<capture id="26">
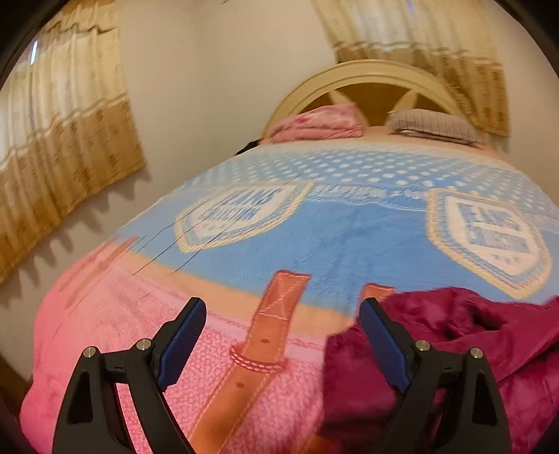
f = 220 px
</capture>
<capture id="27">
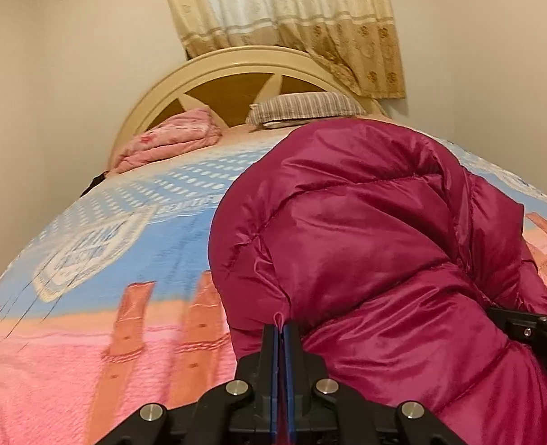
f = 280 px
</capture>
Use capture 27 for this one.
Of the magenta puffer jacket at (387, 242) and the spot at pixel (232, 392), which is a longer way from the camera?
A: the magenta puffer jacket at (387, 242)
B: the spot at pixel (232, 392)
A
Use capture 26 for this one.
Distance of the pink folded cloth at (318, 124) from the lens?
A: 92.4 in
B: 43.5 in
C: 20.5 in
B
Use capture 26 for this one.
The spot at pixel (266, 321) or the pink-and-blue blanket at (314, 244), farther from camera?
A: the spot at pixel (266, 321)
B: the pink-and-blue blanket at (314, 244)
B
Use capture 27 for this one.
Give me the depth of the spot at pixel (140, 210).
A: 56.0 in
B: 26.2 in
B
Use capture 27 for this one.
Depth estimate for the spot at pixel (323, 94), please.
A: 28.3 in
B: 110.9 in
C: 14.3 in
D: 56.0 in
D
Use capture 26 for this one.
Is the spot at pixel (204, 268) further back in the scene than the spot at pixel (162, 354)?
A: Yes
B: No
A
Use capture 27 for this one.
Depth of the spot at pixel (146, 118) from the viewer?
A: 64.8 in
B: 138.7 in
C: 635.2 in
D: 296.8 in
A
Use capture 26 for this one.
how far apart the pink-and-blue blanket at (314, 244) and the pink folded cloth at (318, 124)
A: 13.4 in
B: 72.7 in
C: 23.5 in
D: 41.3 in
D
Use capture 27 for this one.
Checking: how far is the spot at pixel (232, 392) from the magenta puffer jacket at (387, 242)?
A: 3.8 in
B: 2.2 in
A
